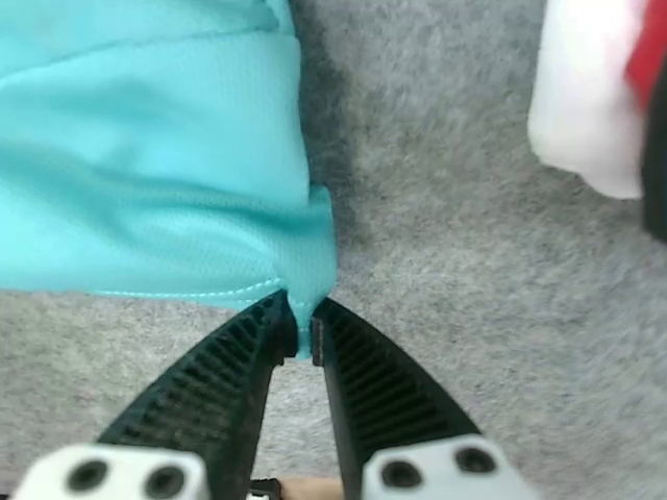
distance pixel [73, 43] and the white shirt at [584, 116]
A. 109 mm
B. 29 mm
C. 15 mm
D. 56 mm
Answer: A.
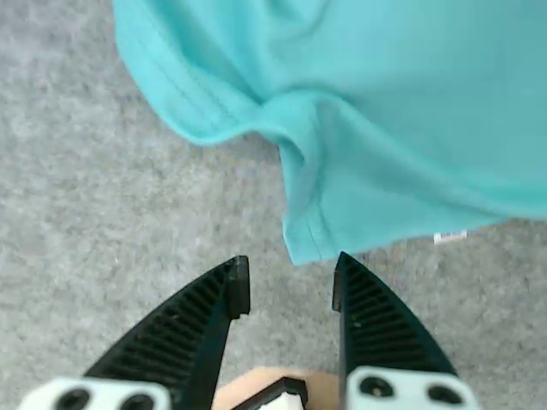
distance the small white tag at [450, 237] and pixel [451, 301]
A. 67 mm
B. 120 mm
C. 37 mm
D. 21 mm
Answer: C.
